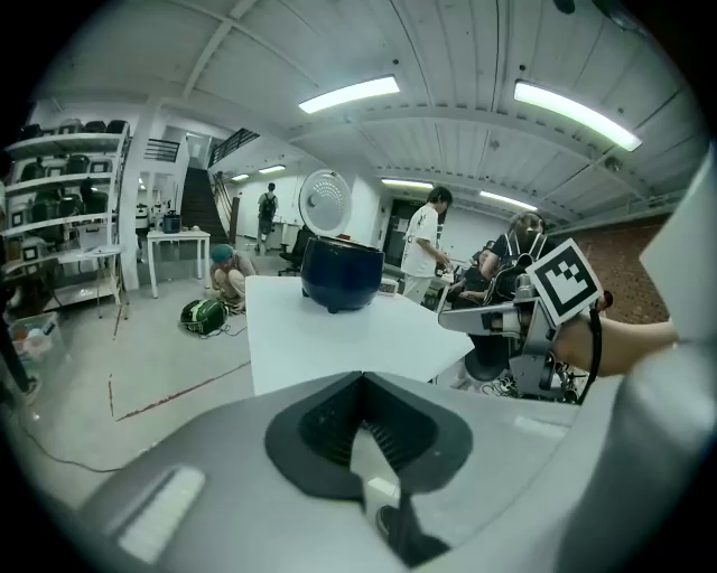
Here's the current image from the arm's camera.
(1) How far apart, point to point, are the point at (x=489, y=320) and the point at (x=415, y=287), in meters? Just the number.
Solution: 1.510
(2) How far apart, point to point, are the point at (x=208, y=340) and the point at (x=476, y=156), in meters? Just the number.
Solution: 4.259
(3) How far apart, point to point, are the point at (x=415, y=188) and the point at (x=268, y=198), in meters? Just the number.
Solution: 3.747
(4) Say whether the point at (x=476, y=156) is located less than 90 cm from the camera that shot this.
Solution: nope
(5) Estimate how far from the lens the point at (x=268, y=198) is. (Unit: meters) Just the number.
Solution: 3.333
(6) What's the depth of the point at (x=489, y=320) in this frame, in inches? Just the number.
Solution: 6.5
